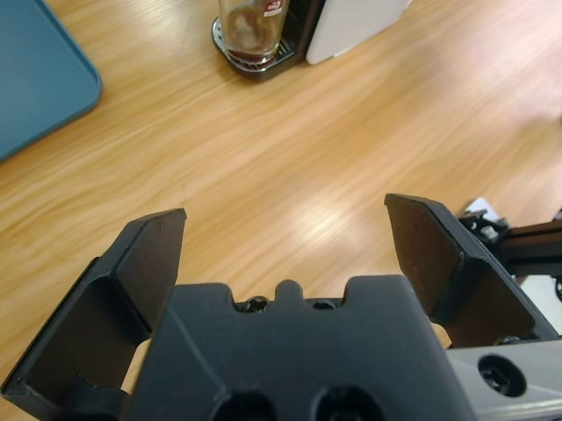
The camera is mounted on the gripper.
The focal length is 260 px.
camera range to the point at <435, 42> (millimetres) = 396
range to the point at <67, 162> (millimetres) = 260
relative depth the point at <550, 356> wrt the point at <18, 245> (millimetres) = -192
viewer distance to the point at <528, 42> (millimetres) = 451
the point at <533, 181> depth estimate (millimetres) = 392
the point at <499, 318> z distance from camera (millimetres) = 67
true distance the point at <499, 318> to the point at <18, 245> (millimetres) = 352
